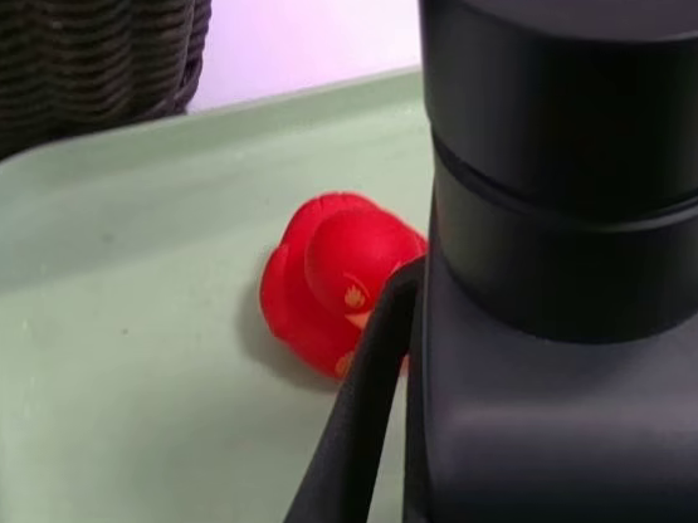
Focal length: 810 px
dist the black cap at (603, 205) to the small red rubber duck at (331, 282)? 12.2 centimeters or so.
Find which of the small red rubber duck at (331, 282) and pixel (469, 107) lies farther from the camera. I'd go with the small red rubber duck at (331, 282).
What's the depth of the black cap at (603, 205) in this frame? Its depth is about 6.5 centimeters.
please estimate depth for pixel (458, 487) Maybe 7.4 centimeters.
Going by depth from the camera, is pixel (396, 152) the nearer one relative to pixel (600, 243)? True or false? False
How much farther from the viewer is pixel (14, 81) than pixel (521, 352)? Close to 14.6 centimeters.
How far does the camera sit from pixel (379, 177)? Looks like 25.8 centimeters.
